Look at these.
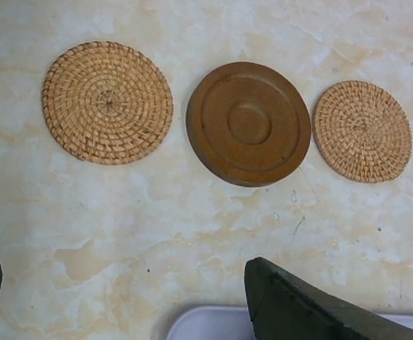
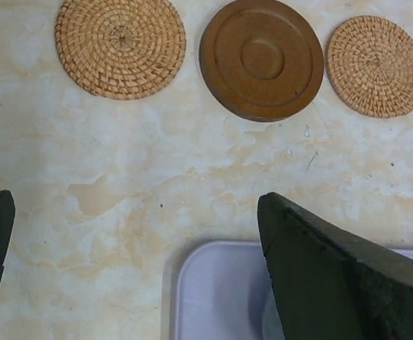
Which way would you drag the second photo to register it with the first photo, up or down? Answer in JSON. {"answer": "down"}
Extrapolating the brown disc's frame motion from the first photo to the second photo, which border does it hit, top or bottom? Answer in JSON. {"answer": "top"}
